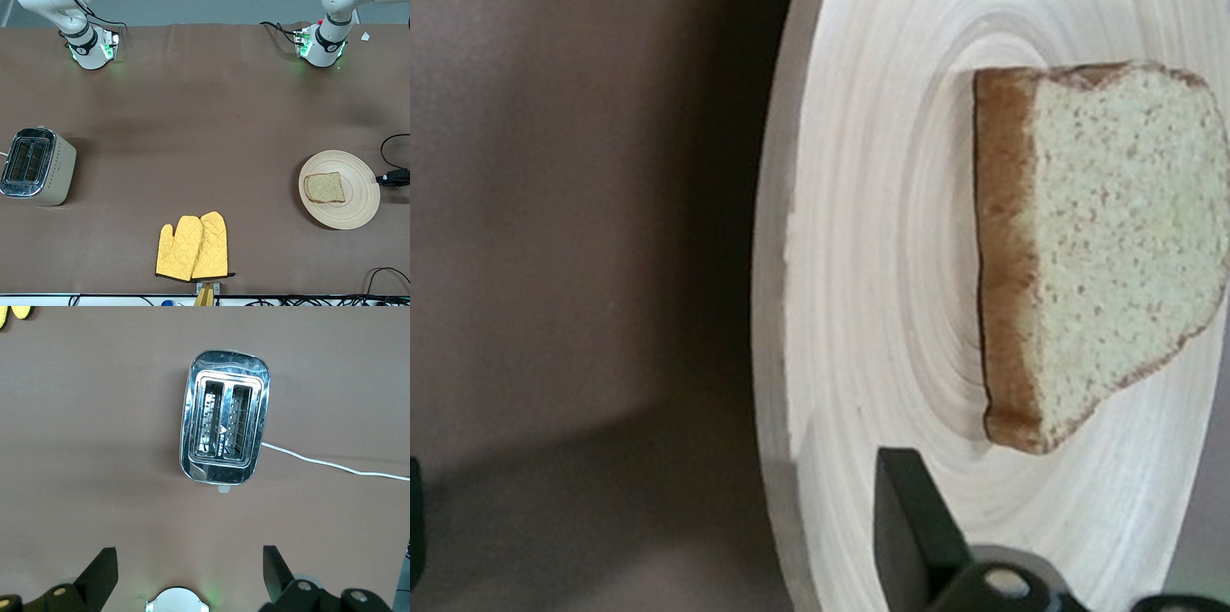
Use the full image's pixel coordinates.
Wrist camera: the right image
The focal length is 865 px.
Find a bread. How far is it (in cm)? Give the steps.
Pixel: (1106, 249)
Edge pixels: (1097, 66), (1110, 394)
Size in pixels = sqrt((1110 - 1097)^2 + (394 - 66)^2) = 328 px
Physical size: about 11.0 cm
Depth = focal length * physical size / size in pixels = 865 * 11.0 / 328 = 29.0 cm
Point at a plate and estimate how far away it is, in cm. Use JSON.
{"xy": [871, 304], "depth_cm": 21.3}
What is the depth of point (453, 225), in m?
0.150
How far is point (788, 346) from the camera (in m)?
0.149
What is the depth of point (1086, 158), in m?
0.274
